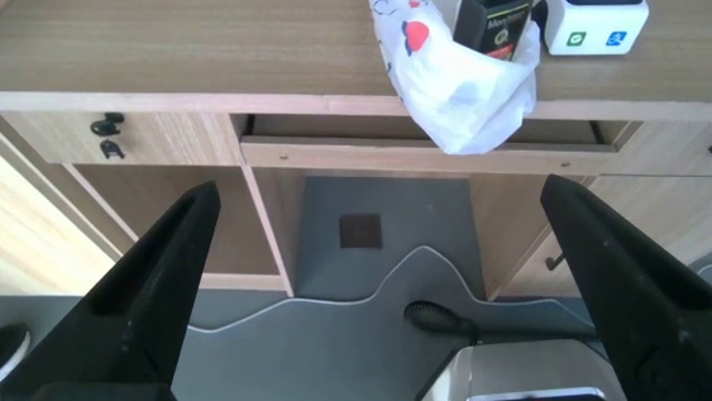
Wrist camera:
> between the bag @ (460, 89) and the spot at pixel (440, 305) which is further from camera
the spot at pixel (440, 305)
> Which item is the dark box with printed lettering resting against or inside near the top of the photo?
The dark box is in the opening of a white plastic bag.
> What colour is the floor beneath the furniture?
Grey, with a slight blue tint
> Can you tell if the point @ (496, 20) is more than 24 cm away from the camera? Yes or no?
yes
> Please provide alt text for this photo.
Two black gripper fingers extend towards a wooden desk holding a white plastic bag, with a pale cable running across the grey floor below.
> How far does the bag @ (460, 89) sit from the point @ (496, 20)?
8.8 cm
